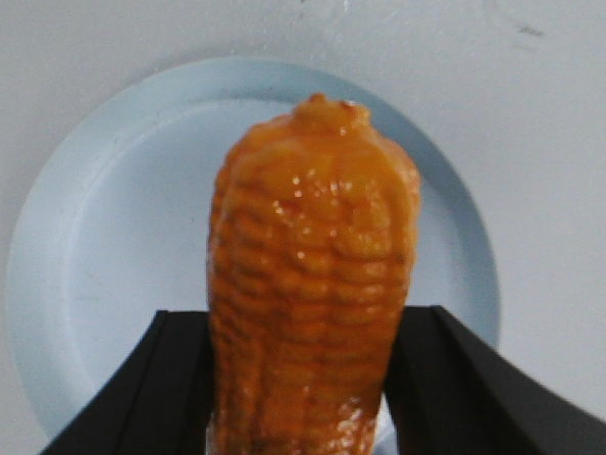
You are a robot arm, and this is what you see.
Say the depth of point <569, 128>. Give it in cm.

It's roughly 19 centimetres from the lens.

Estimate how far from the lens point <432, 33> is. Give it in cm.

Roughly 19 centimetres from the viewpoint.

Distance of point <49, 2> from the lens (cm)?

Looks like 20 centimetres.

